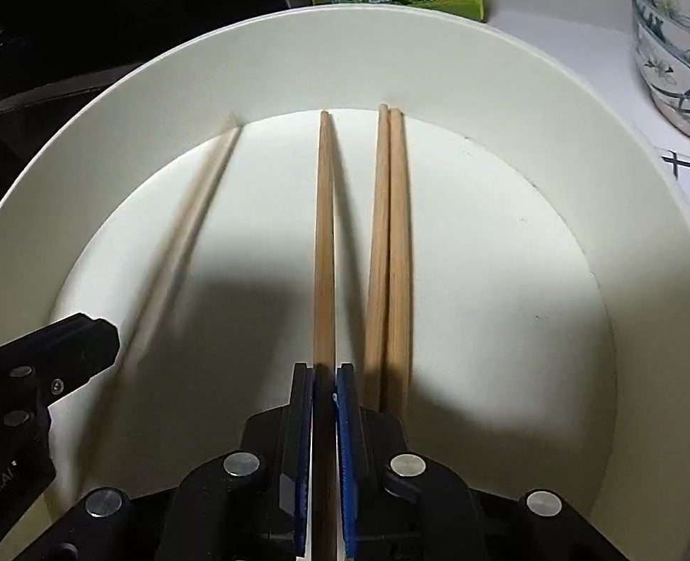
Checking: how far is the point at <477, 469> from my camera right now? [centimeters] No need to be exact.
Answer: about 13 centimeters
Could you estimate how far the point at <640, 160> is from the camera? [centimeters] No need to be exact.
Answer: about 11 centimeters
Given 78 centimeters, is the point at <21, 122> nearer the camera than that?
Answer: yes
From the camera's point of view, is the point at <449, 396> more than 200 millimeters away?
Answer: no
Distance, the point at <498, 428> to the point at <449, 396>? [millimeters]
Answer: about 20 millimeters
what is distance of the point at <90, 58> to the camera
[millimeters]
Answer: about 335 millimeters
